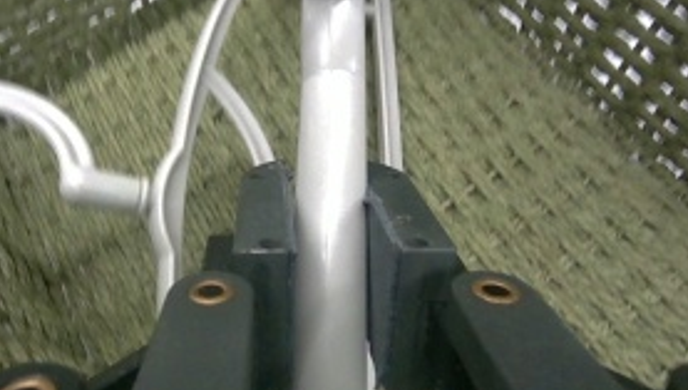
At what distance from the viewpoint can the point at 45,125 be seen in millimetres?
164

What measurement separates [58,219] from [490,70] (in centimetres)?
21.6

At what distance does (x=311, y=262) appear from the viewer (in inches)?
3.71

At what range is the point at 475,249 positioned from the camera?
23.1cm

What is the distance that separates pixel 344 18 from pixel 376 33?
0.454ft

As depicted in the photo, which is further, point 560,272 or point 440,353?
point 560,272

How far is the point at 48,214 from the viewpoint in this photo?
0.793 feet

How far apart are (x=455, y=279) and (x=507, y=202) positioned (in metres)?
0.170

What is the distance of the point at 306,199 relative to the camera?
0.101 meters

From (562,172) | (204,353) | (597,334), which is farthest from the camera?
(562,172)

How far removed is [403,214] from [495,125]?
0.174 metres

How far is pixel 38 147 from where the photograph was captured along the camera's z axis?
0.835 feet

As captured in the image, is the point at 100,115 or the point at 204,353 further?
the point at 100,115

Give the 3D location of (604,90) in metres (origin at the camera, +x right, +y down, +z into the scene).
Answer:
(0.110, -0.045, 0.242)

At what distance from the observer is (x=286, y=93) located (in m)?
0.260

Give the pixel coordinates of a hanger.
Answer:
(331, 117)

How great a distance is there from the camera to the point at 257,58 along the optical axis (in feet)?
0.880

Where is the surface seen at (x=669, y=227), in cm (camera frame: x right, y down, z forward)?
(12.9, 1.2, 23.3)
